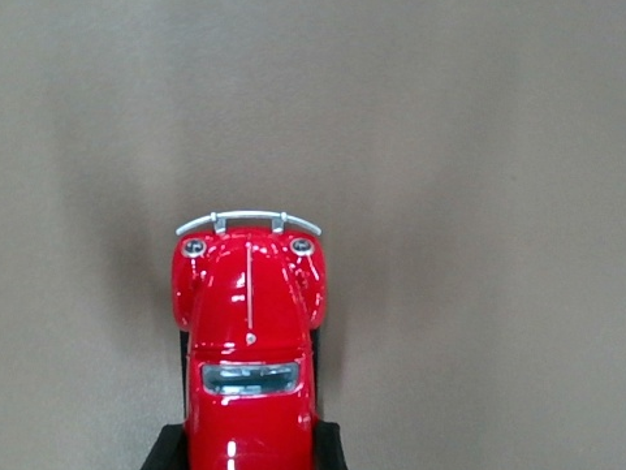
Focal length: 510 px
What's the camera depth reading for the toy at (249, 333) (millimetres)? 136 millimeters
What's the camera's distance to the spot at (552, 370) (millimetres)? 188 millimeters
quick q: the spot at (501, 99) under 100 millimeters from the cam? Nope
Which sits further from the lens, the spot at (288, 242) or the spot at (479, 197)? The spot at (479, 197)
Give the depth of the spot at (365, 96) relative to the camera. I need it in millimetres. 163 millimeters
